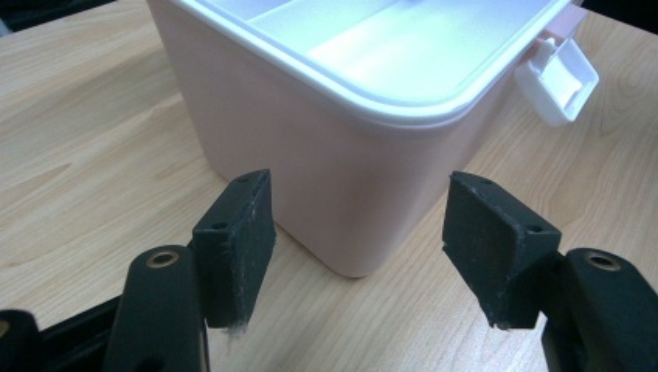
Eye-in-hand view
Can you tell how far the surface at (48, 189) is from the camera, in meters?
0.219
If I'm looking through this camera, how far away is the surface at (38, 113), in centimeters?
26.0
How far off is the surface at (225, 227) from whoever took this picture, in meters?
0.072
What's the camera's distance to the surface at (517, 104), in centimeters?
30.4
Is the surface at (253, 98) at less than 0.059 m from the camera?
No
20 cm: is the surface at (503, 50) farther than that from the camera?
No
